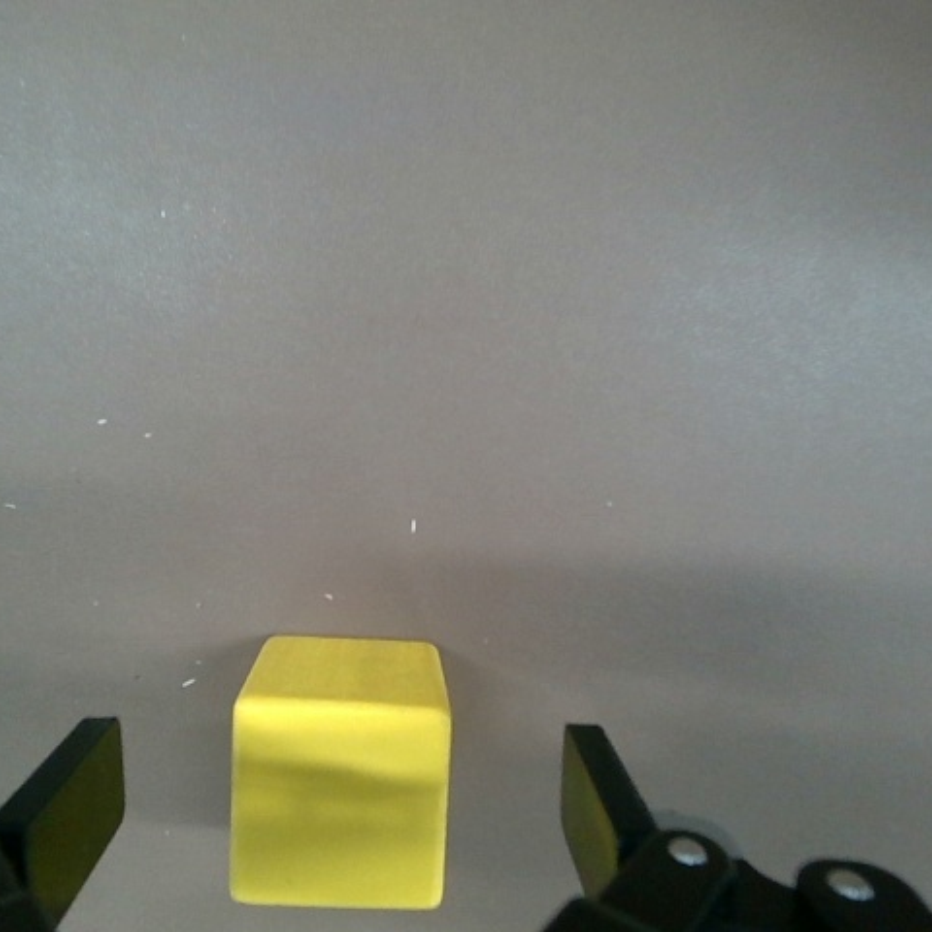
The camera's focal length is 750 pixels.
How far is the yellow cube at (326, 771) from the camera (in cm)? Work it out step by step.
True span ≈ 4.7 cm
Edges: (234, 768), (447, 775)
Apparent span = √((447 - 234)² + (775 - 768)²) = 213 px
Distance = focal length × true span / apparent span = 750 × 4.7 / 213 = 16.5 cm
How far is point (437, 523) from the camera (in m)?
0.213
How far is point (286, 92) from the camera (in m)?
0.200
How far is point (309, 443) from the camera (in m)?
0.210
